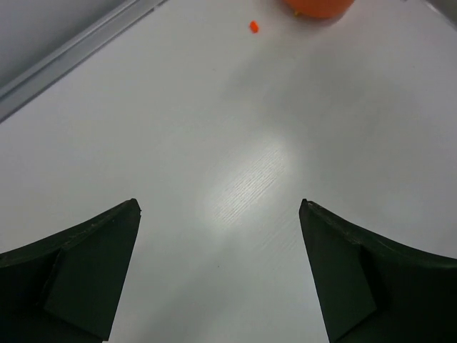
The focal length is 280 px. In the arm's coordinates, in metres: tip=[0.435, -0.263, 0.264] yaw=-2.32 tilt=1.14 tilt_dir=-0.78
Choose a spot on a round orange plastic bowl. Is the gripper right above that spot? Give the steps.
Round orange plastic bowl: at (325, 13)
Where the gripper would land: (213, 232)
Error right in the picture ≈ 0.181 m
Error up in the picture ≈ 0.350 m
Picture right, in the arm's axes = (cos(yaw), sin(yaw)) = (cos(-2.32), sin(-2.32)) = (-0.681, -0.732)
Picture up, in the arm's axes = (-sin(yaw), cos(yaw)) = (0.732, -0.681)
Move = error right × picture right + error up × picture up = 0.181 × (-0.681, -0.732) + 0.350 × (0.732, -0.681) = (0.133, -0.371) m
Target = tip + move = (0.435, -0.263) + (0.133, -0.371) = (0.568, -0.634) m
Distance to move = √(0.133² + (-0.371)²) = 0.394 m
Lined up (within 0.02 m)? 0.394 ≥ 0.02, so no
